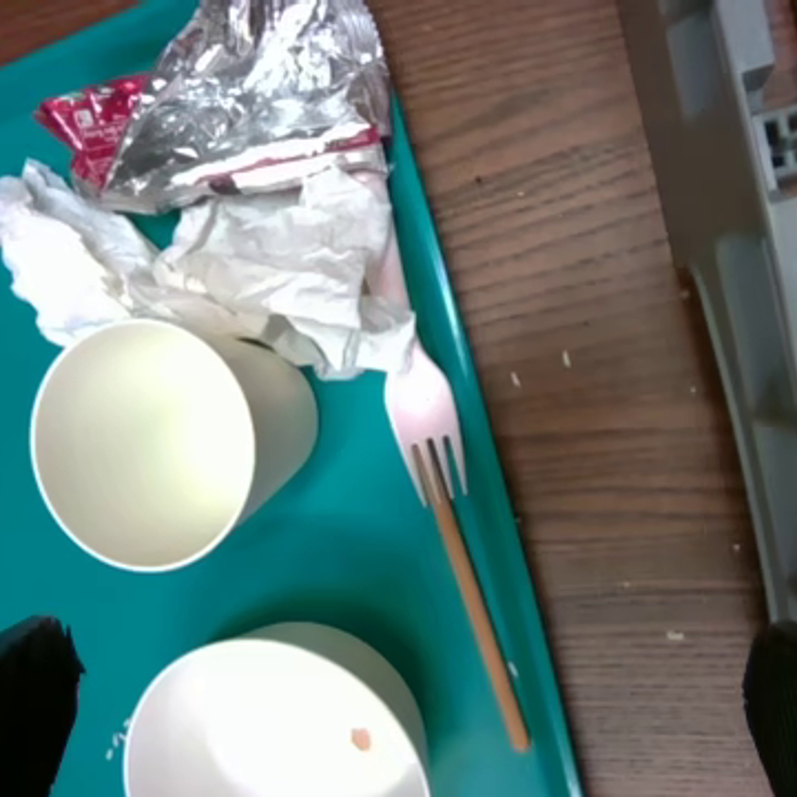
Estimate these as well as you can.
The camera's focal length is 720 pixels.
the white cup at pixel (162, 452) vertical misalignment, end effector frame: down 5.9 cm
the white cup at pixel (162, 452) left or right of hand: left
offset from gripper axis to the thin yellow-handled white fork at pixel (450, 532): right 1.4 cm, then down 9.1 cm
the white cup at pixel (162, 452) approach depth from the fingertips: 16.2 cm
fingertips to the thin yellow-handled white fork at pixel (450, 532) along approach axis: 15.8 cm
